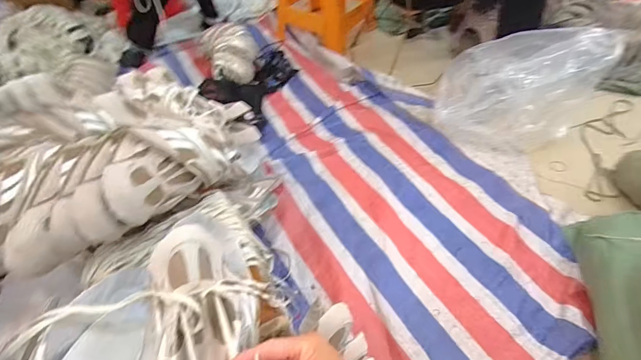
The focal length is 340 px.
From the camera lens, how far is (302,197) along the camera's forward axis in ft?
3.311

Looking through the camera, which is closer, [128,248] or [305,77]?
[128,248]

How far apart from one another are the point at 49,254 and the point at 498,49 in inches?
49.60

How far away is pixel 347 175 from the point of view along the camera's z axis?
108.0 centimetres

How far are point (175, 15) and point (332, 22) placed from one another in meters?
0.652

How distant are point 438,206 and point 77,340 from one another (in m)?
0.880

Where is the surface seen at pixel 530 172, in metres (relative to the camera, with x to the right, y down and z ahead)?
(0.656, -0.024, 1.059)

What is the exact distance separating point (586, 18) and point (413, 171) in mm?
1049

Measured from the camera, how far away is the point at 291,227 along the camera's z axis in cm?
95.7

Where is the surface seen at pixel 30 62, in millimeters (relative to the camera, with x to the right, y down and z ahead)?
(-1074, -435, 1258)

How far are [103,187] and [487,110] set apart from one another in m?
1.049

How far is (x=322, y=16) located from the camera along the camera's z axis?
147.0 centimetres

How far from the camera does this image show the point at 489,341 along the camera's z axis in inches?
30.49

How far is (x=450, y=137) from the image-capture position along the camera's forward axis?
1.141 m

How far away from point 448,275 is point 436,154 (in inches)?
16.79

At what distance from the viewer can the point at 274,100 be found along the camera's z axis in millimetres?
1310

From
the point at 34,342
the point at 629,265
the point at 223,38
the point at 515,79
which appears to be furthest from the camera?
the point at 223,38

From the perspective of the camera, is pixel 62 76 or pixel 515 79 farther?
pixel 62 76

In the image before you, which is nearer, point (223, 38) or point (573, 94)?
point (573, 94)

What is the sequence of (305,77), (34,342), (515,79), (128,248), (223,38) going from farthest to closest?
(305,77), (223,38), (515,79), (128,248), (34,342)

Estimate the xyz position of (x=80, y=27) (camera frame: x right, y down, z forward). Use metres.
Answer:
(-1.003, -0.638, 1.419)

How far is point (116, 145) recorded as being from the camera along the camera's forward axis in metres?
0.528

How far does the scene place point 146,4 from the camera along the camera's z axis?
1.308 meters
